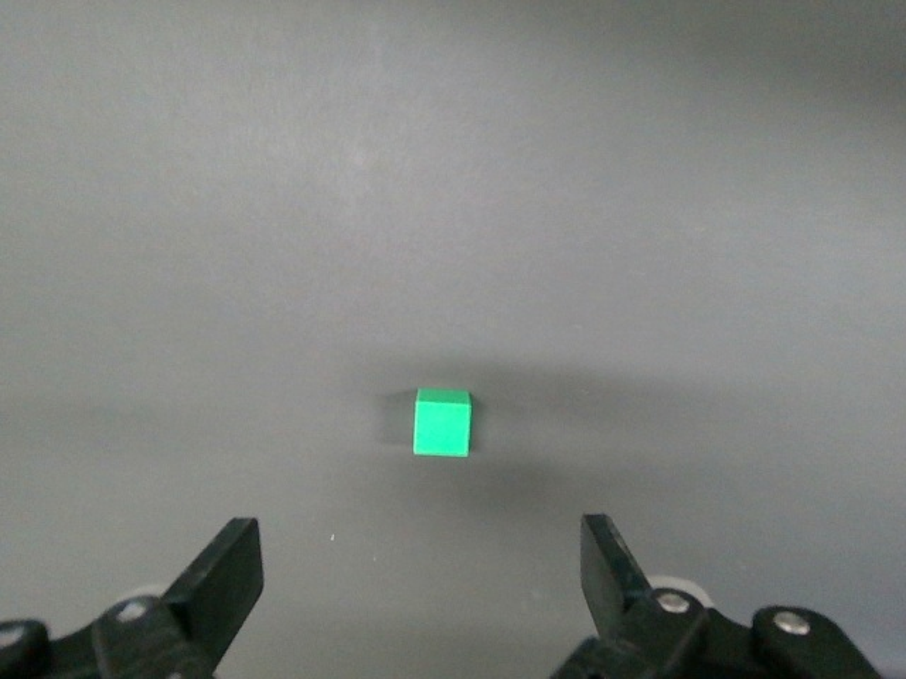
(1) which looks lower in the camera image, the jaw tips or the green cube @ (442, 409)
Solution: the jaw tips
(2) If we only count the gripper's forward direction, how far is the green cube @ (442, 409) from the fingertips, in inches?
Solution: 7.3 in
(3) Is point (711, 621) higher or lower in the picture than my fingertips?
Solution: lower
